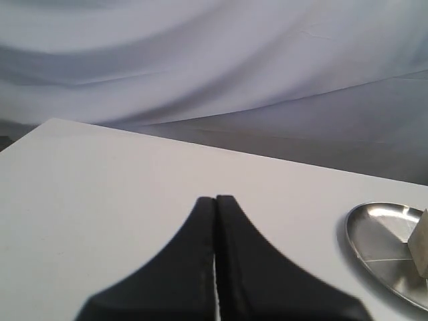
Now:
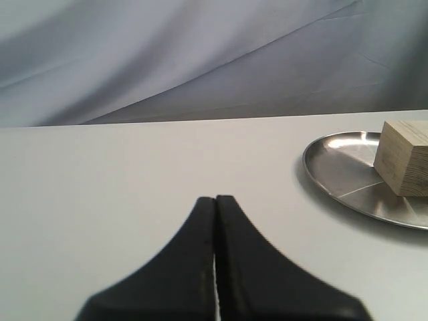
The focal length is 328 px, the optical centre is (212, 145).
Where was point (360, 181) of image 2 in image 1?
[391, 253]
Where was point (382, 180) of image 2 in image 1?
[411, 258]
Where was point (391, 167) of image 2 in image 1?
[421, 250]
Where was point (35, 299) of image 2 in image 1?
hidden
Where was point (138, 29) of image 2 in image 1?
[224, 56]
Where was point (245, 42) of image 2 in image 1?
[317, 84]
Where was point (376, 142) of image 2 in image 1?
[416, 220]
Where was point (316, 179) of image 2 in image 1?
[351, 240]
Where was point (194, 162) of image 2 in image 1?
[250, 197]
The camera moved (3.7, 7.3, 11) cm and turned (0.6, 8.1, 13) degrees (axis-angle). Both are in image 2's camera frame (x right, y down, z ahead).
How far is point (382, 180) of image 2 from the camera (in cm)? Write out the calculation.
Same point in image 1: (411, 258)
Lens distortion: small
Corrected for the turn = (411, 258) rotated by (-0.6, -8.1, -13) degrees = (372, 214)
Shift in y = 214 - 180 = 34 px
Pixels from centre = 214 - 145 = 69 px
Depth = (focal length · move down - pixels from centre · move ahead) / shift = (328 · 7.3 - 69 · 11) / 34 = (2394.4 - 759) / 34 = 1635.4 / 34 = 48.1 cm
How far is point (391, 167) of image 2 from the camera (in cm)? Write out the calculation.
Same point in image 1: (421, 250)
Lens distortion: small
Corrected for the turn = (421, 250) rotated by (-0.6, -8.1, -13) degrees = (378, 204)
Shift in y = 204 - 167 = 37 px
Pixels from centre = 204 - 145 = 59 px
Depth = (focal length · move down - pixels from centre · move ahead) / shift = (328 · 7.3 - 59 · 11) / 37 = (2394.4 - 649) / 37 = 1745.4 / 37 = 47.2 cm
